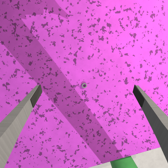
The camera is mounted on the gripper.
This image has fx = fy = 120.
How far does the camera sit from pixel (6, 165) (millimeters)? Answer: 336
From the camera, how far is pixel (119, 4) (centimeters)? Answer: 30.7
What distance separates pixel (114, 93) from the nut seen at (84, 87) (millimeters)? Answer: 86
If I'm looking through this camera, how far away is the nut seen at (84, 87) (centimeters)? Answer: 31.6
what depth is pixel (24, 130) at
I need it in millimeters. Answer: 329
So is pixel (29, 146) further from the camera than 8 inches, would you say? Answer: Yes
